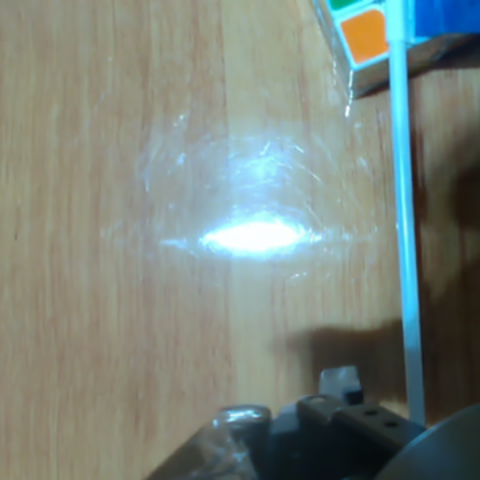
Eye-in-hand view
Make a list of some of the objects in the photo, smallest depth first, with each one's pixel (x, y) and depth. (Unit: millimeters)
1. rubik's cube: [354, 31]; 203 mm
2. white plastic stick: [412, 356]; 264 mm

